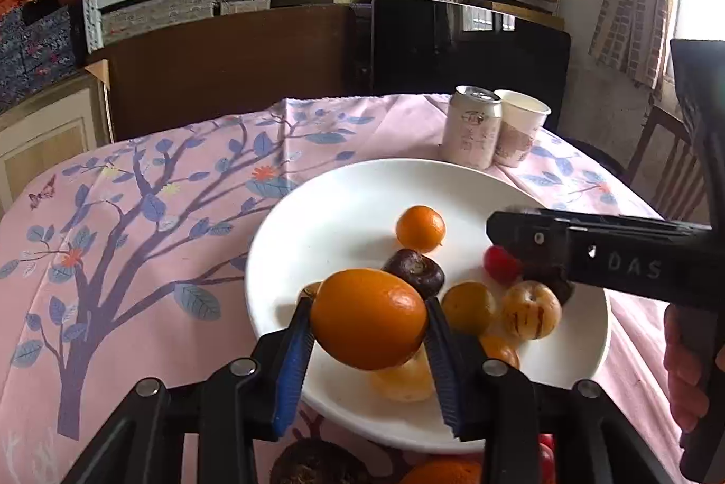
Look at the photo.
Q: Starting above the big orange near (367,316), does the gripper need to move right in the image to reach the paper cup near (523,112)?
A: yes
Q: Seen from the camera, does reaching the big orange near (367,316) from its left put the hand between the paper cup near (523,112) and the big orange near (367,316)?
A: no
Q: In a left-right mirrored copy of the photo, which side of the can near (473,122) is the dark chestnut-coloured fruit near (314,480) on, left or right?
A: right
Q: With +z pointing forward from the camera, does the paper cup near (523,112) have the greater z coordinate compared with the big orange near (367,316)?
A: yes
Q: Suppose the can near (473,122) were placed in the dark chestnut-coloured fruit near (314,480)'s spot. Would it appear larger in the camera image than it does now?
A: yes
